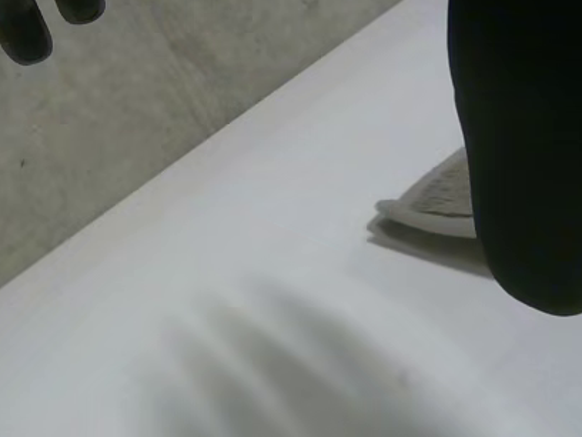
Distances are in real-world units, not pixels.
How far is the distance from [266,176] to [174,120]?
0.646ft

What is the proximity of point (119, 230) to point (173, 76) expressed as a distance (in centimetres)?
20.5

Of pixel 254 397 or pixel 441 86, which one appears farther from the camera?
pixel 441 86

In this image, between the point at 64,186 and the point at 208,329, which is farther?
the point at 64,186

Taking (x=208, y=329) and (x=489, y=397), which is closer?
(x=489, y=397)

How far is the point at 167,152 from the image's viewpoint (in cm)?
68.1

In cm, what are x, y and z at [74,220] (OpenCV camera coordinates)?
(-25.3, 0.2, 64.0)

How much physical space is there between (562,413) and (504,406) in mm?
23

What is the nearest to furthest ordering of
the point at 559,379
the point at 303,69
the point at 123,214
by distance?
the point at 559,379
the point at 123,214
the point at 303,69

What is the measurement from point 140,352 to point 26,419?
92 millimetres

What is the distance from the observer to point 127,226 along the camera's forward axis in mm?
595

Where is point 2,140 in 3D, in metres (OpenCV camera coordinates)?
(-0.316, -0.085, 0.588)

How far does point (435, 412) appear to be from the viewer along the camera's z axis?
0.869 ft

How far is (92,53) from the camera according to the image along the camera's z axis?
61.9 centimetres

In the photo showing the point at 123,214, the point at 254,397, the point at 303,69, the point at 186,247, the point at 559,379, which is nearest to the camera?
the point at 559,379

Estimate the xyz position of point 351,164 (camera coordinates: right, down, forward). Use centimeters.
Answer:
(5.2, -4.7, 48.9)

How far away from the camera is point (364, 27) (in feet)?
2.581

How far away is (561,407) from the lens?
0.244m

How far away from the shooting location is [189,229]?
52.7cm

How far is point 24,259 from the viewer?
0.620 m

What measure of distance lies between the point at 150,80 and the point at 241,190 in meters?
0.215

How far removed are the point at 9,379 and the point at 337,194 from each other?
30.8 cm

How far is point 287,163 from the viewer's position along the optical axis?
1.793 ft
